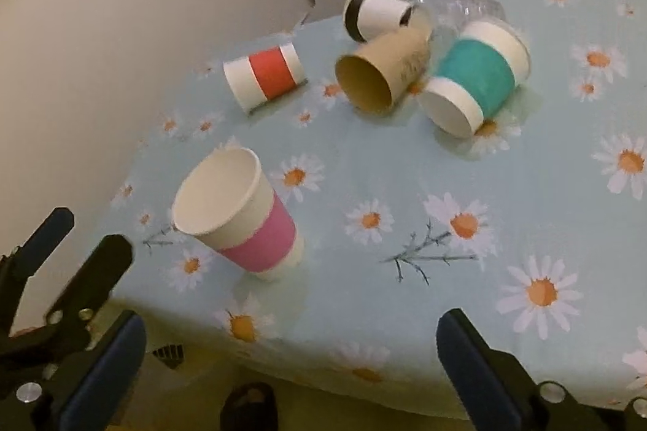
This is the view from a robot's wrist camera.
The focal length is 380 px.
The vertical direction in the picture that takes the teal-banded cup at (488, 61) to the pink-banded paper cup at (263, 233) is down.
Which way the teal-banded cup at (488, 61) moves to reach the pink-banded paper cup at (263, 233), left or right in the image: left.
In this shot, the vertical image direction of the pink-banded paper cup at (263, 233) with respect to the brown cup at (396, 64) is down.
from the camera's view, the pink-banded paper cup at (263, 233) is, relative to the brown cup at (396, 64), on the left.
